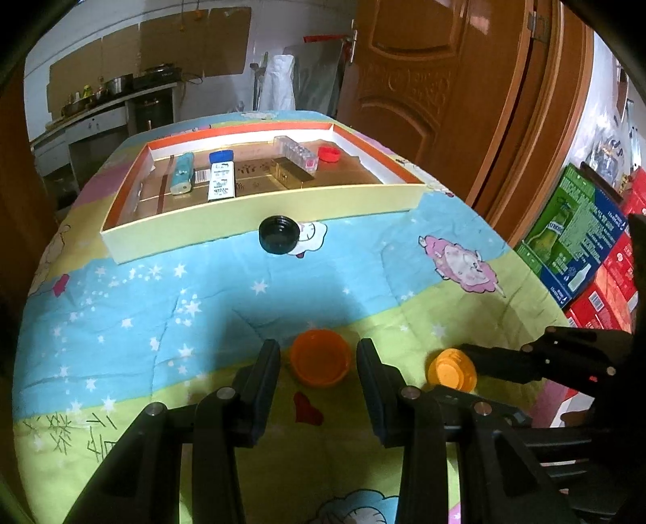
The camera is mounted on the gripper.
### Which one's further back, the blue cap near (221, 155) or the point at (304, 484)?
blue cap near (221, 155)

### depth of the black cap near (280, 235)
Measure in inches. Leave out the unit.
6.7

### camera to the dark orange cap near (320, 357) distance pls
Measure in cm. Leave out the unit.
12.0

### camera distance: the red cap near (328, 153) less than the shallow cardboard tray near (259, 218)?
no

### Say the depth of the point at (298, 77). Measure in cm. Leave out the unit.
135.1

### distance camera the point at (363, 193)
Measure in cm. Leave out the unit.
20.1

